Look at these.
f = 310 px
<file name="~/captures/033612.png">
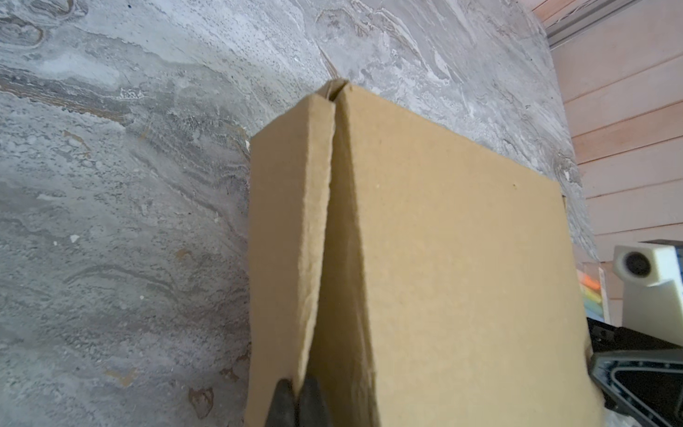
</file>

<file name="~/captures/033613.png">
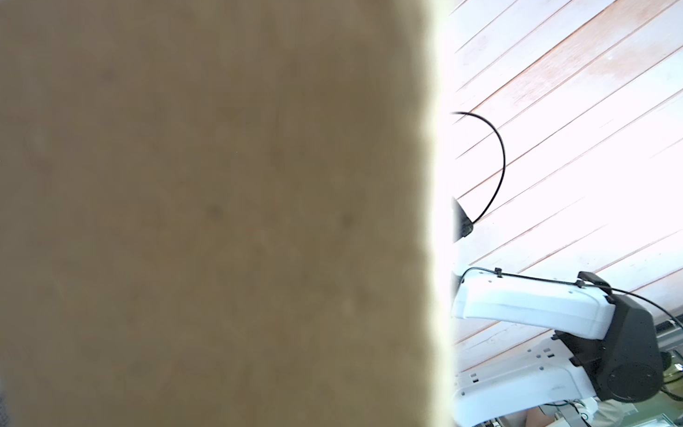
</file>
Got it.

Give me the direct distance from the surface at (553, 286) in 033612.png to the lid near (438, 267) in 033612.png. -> Around 15.0 cm.
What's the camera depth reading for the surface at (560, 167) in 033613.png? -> Around 77.1 cm.
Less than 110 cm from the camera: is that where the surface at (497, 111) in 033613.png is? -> Yes.
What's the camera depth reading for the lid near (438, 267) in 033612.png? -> Around 13.6 cm.
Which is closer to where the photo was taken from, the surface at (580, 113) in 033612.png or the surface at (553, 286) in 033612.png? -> The surface at (553, 286) in 033612.png.
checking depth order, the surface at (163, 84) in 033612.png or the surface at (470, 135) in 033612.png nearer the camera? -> The surface at (163, 84) in 033612.png.
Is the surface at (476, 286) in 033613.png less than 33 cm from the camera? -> No.
